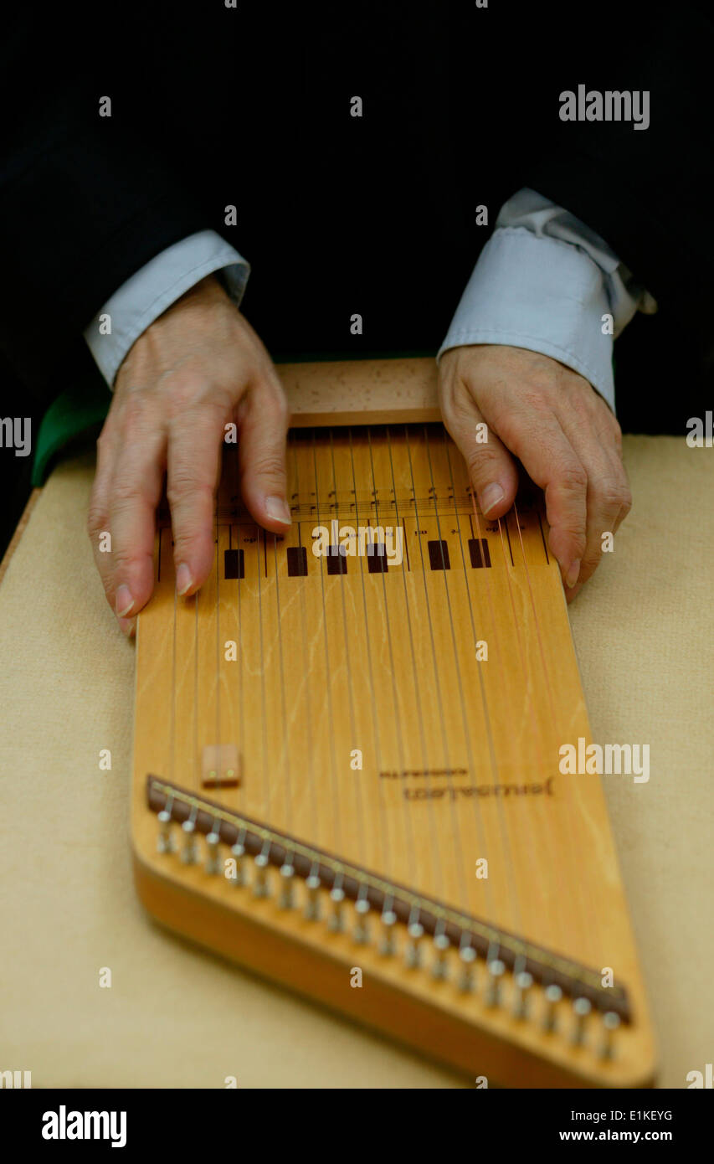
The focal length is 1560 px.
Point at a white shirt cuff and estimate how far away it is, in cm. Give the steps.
Location: (538, 304)
Edges: (475, 265), (611, 348)
Size in the image = √((611 - 475)² + (348 - 265)²) = 159 px
Physical size ≈ 8.5 cm
Depth = focal length × physical size / size in the image = 1560 × 8.5 / 159 = 83.4 cm
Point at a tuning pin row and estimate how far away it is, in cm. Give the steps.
Location: (391, 931)
Edges: (161, 826), (611, 1036)
Size in the image = √((611 - 161)² + (1036 - 826)²) = 497 px
Physical size ≈ 20.3 cm
Depth = focal length × physical size / size in the image = 1560 × 20.3 / 497 = 63.7 cm
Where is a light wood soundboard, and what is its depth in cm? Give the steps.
Location: (388, 757)
Edges: (284, 373), (499, 1083)
Size in the image = √((499 - 284)² + (1083 - 373)²) = 742 px
Physical size ≈ 32.6 cm
Depth = focal length × physical size / size in the image = 1560 × 32.6 / 742 = 68.5 cm
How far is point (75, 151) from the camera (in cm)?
81.3
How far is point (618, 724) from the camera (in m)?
0.753
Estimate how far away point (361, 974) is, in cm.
63.8
